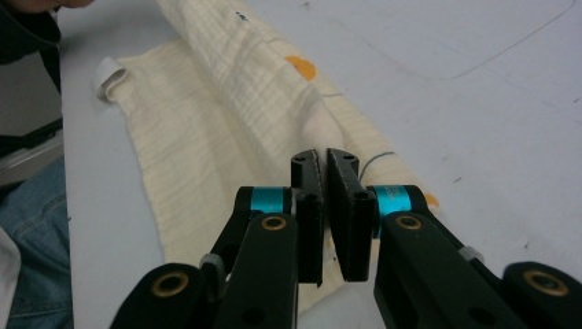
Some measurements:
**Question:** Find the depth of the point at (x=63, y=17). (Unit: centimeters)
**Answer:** 42.2

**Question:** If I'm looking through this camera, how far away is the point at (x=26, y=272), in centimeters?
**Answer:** 29.3

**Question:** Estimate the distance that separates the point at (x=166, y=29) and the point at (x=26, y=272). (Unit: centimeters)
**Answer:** 28.7

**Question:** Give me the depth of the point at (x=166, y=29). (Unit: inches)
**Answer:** 12.9

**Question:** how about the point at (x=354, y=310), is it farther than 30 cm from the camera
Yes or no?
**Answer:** No.

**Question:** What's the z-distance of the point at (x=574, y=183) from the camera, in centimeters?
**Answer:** 14.6

